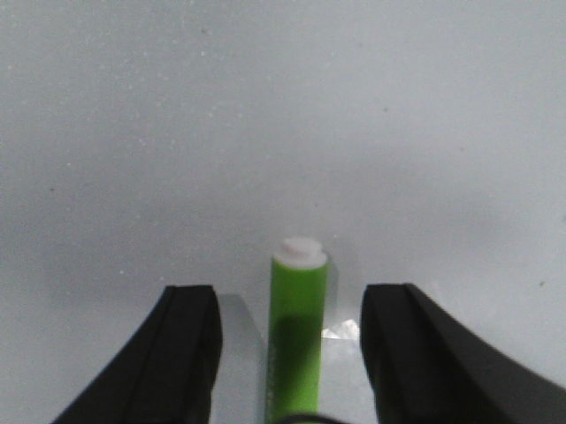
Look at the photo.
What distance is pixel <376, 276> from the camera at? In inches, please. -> 5.2
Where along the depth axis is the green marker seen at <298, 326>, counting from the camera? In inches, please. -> 4.7
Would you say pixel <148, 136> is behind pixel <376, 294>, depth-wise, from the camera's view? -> Yes.
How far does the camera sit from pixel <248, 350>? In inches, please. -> 5.4
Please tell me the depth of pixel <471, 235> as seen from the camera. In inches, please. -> 5.1
